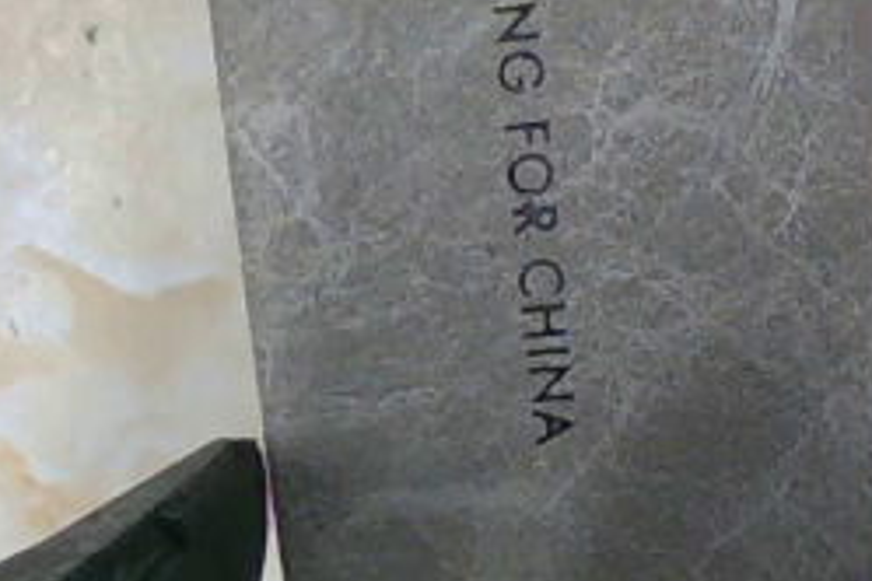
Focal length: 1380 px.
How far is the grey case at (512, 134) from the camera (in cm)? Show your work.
Real span ≈ 6.3 cm
Opposite edges: (235, 165), (862, 95)
Span in pixels = √((862 - 235)² + (165 - 95)²) = 631 px
Distance from the camera = focal length · real span / span in pixels = 1380 · 6.3 / 631 = 13.8 cm
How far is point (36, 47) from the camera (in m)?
0.175
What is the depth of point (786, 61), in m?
0.134
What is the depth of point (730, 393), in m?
0.137
